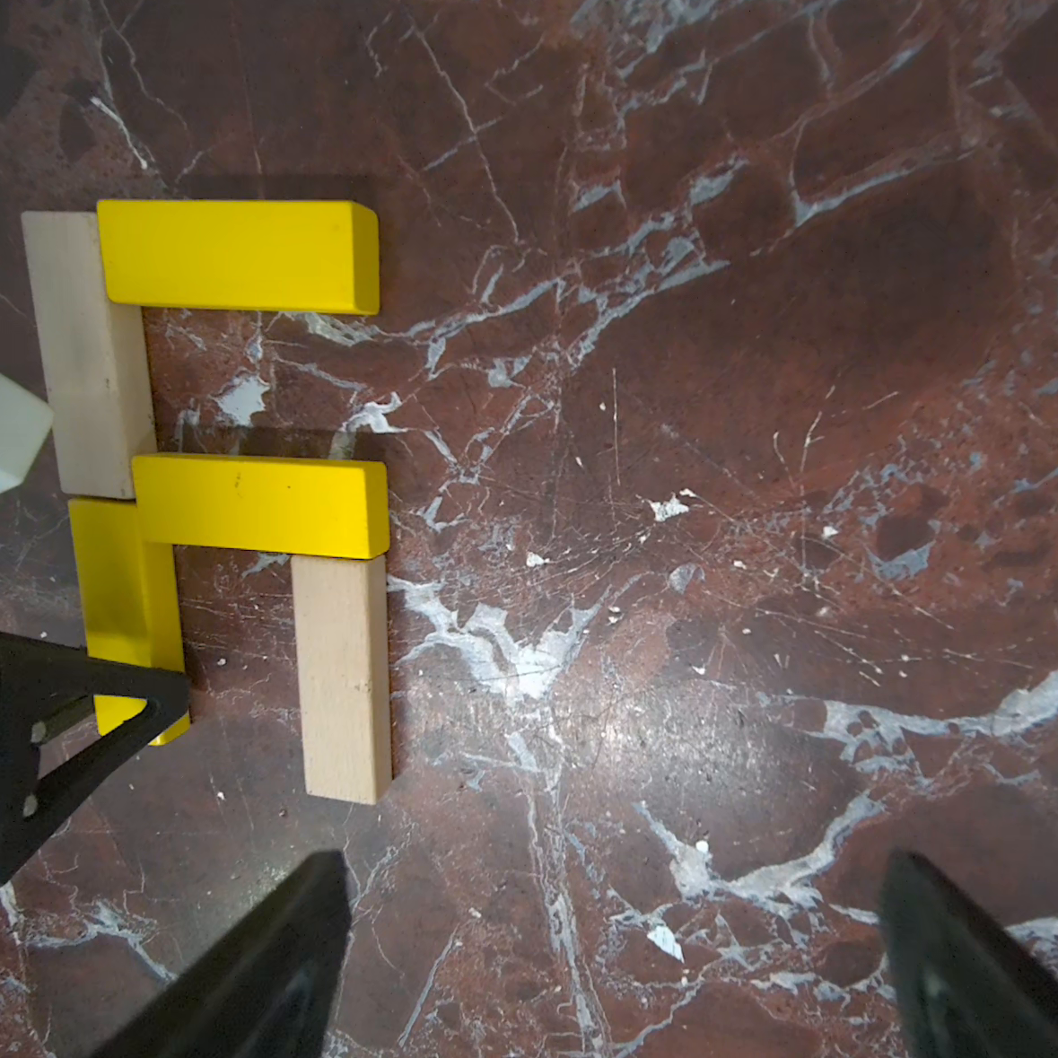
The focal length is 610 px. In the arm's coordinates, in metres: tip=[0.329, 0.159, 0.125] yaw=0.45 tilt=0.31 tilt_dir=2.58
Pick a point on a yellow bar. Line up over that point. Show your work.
Yellow bar: at (256, 503)
Spot straight below the gripper: (675, 614)
Offset right in the picture ≈ -0.144 m
Offset up in the picture ≈ 0.034 m
Picture right, in the arm's axes = (cos(yaw), sin(yaw)) = (cos(0.45), sin(0.45)) = (0.900, 0.435)
Picture up, in the arm's axes = (-sin(yaw), cos(yaw)) = (-0.435, 0.900)
Move = offset right · picture right + offset up · picture up = -0.144 · (0.900, 0.435) + 0.034 · (-0.435, 0.900) = (-0.144, -0.032) m
Goal = tip + move = (0.329, 0.159) + (-0.144, -0.032) = (0.185, 0.127) m
Length of the move = √((-0.144)² + (-0.032)²) = 0.148 m
Lined up before the move (within 0.02 m)? 0.148 ≥ 0.02, so no
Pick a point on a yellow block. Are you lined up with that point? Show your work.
Yellow block: at (190, 253)
Spot straight below the gripper: (675, 614)
Offset right in the picture ≈ -0.158 m
Offset up in the picture ≈ 0.111 m
Picture right, in the arm's axes = (cos(yaw), sin(yaw)) = (cos(0.45), sin(0.45)) = (0.900, 0.435)
Picture up, in the arm's axes = (-sin(yaw), cos(yaw)) = (-0.435, 0.900)
Move = offset right · picture right + offset up · picture up = -0.158 · (0.900, 0.435) + 0.111 · (-0.435, 0.900) = (-0.190, 0.031) m
Goal = tip + move = (0.329, 0.159) + (-0.190, 0.031) = (0.139, 0.190) m
Length of the move = √((-0.190)² + 0.031²) = 0.193 m
Lined up (within 0.02 m)? 0.193 ≥ 0.02, so no
